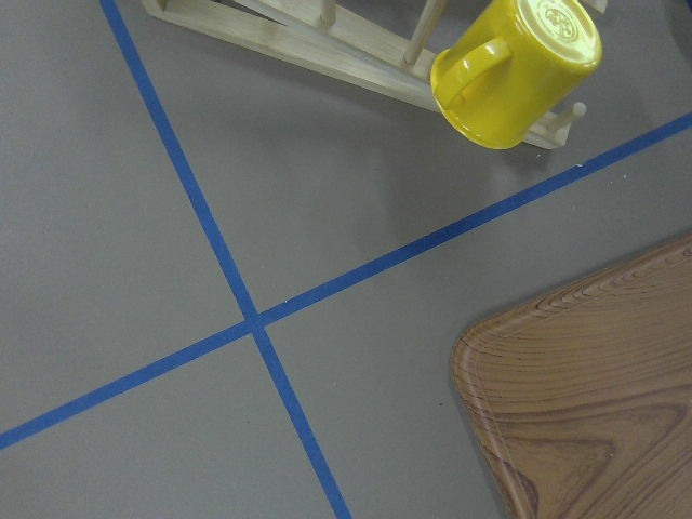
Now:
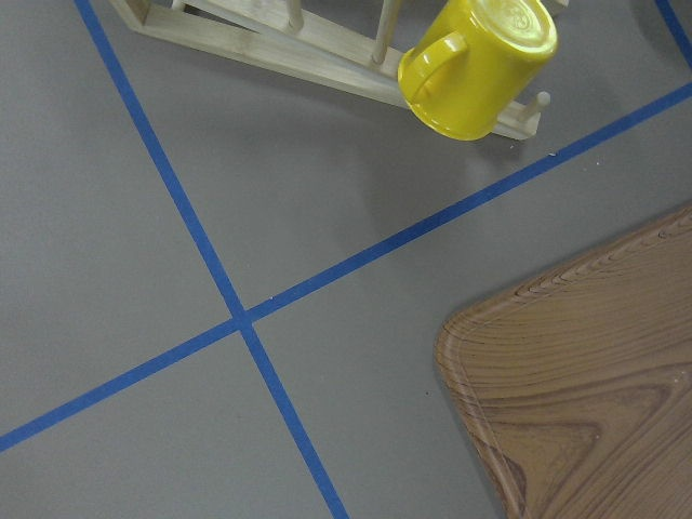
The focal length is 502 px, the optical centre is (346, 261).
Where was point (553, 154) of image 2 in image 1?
[580, 164]
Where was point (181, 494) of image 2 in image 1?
[185, 499]
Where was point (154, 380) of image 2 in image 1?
[161, 381]
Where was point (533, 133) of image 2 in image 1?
[562, 143]
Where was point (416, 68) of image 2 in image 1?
[455, 73]
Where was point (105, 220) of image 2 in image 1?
[115, 213]
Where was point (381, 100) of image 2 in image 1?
[407, 101]
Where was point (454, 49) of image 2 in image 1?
[496, 56]
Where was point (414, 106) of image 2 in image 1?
[447, 111]
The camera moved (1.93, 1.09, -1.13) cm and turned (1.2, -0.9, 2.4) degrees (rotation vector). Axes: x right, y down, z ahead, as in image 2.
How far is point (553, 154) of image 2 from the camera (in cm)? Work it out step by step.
In image 1: (580, 164)
Lens distortion: small
With the camera's turn undone = (580, 164) rotated by (-1.2, 0.9, -2.4) degrees = (585, 164)
Shift in x = 585 - 553 = 32 px
Pixels from centre = 585 - 346 = 239 px
Depth = (focal length · move right - pixels from centre · move ahead) / shift = (502 · 1.93 - 239 · (-1.13)) / 32 = (968.86 - (-270.07)) / 32 = 1238.93 / 32 = 38.7 cm
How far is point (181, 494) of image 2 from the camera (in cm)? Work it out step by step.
In image 1: (185, 499)
Lens distortion: small
With the camera's turn undone = (185, 499) rotated by (-1.2, 0.9, -2.4) degrees = (202, 517)
Shift in y = 517 - 494 = 23 px
Pixels from centre = 517 - 261 = 256 px
Depth = (focal length · move down - pixels from centre · move ahead) / shift = (502 · 1.09 - 256 · (-1.13)) / 23 = (547.18 - (-289.28)) / 23 = 836.46 / 23 = 36.4 cm
